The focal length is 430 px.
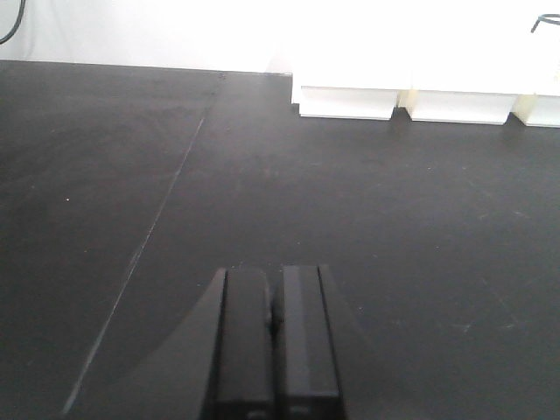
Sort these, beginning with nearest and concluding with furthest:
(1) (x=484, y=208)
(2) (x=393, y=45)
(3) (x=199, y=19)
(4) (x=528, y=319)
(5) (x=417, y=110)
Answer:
(4) (x=528, y=319) → (1) (x=484, y=208) → (5) (x=417, y=110) → (2) (x=393, y=45) → (3) (x=199, y=19)

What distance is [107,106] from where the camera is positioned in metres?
0.631

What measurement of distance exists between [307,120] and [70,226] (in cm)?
34.8

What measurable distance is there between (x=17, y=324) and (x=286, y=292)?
0.275 metres

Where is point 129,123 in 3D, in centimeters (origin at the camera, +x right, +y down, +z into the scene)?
(-18.9, -9.1, 58.2)

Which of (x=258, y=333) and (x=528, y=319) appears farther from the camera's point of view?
(x=528, y=319)

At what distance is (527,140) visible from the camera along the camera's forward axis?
571 millimetres

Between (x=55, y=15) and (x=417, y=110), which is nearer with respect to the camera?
(x=417, y=110)

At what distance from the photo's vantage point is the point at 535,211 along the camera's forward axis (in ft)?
1.416

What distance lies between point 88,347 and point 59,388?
1.16 inches

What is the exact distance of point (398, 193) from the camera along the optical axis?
1.483ft

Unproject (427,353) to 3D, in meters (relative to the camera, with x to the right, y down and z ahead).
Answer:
(0.104, 0.108, 0.286)

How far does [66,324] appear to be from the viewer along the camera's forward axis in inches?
11.75

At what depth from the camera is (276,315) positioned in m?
0.095

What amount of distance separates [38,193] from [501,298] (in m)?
0.428

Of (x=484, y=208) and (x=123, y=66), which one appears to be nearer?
(x=484, y=208)

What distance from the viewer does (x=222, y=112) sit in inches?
24.61

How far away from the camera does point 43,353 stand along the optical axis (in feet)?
0.913

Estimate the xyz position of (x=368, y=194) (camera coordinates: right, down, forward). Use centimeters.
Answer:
(10.3, 0.4, 44.9)

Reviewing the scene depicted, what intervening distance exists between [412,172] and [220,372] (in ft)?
1.472

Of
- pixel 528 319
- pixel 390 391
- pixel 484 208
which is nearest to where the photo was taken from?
pixel 390 391

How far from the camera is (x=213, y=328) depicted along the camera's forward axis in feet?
0.280

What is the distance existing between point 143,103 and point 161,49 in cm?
19.1
